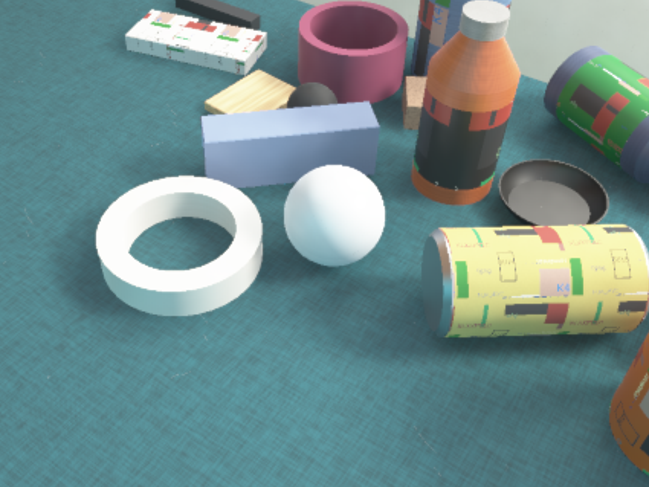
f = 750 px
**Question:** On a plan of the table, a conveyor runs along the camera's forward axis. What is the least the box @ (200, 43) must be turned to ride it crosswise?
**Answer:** 19°

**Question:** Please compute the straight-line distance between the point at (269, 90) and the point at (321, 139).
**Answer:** 5 in

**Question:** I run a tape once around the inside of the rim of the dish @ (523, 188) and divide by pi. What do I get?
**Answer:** 3 in

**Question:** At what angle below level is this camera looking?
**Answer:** 45°

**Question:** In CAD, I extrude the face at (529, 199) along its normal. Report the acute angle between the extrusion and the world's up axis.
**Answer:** 0°

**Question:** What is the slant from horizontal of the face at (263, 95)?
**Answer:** 0°

